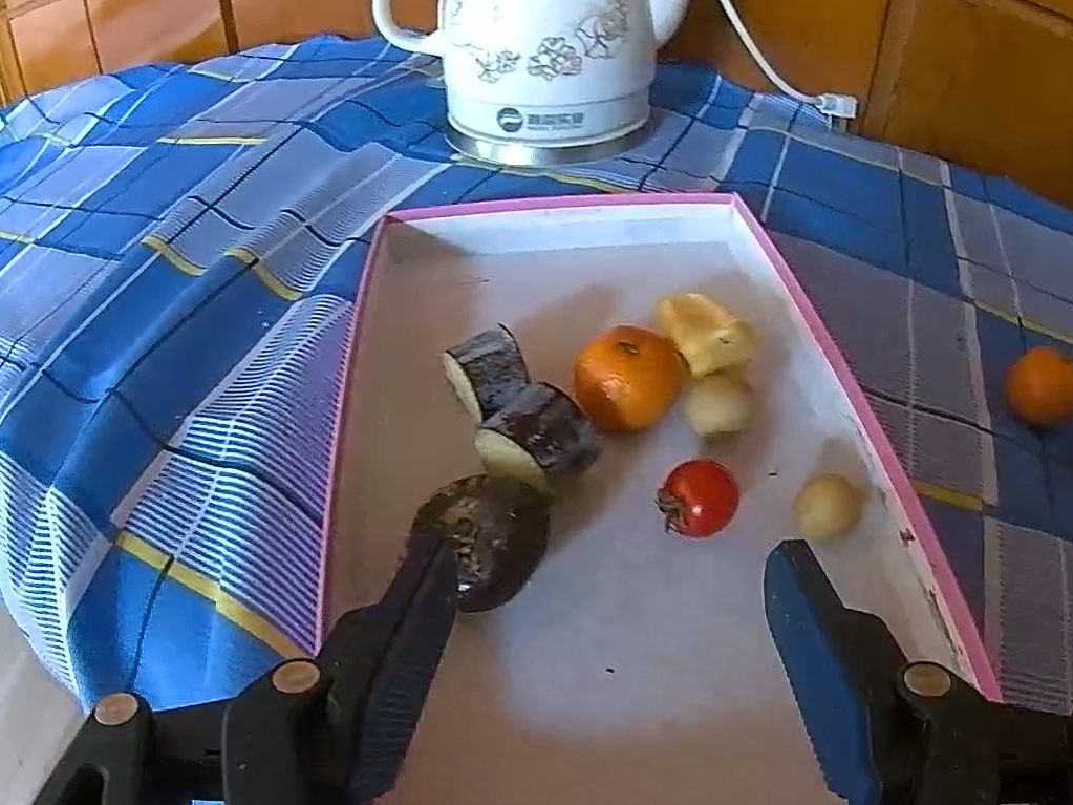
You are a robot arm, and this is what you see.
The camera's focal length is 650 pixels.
Pulled directly away from the camera, would the white kettle lead the way ahead of the red tomato seen at column 698, row 499?
Answer:
Yes
Suppose the red tomato seen at column 698, row 499 and a cup placed at the exact middle of the image trade positions. Which way does the cup travel, right or left?
Answer:
Right
Would the NumPy slice img[:, img.shape[1] // 2:] include the red tomato seen at column 698, row 499?
Answer:
Yes
